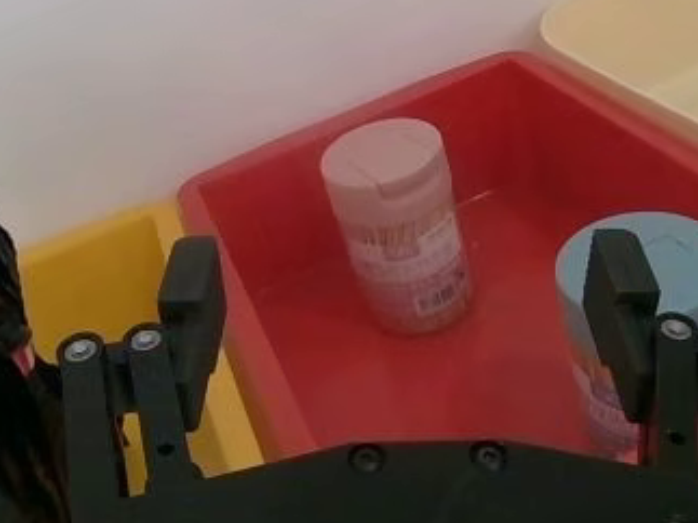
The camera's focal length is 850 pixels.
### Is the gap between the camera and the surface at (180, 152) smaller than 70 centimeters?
yes

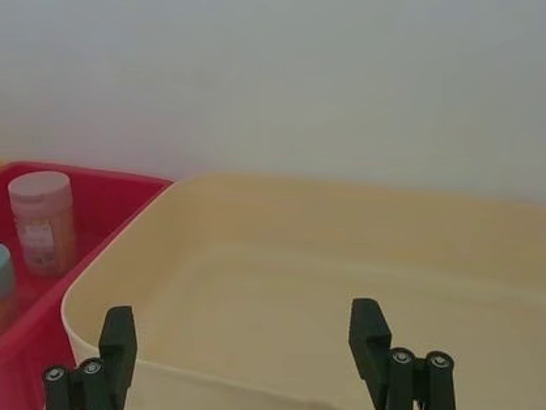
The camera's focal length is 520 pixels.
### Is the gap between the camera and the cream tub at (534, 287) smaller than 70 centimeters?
yes

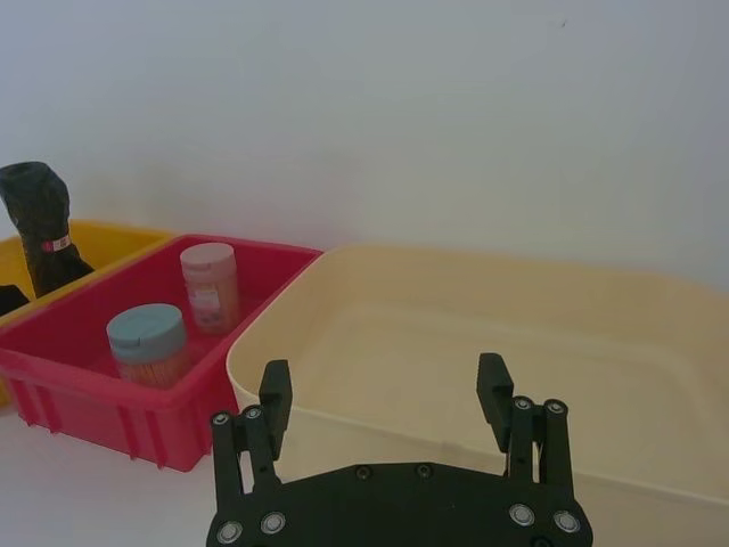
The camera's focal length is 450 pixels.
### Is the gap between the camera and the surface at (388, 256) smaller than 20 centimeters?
no

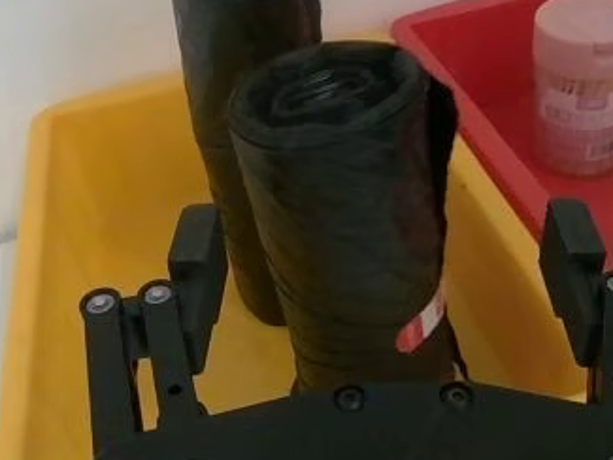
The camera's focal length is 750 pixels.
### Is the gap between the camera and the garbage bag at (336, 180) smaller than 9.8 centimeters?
no

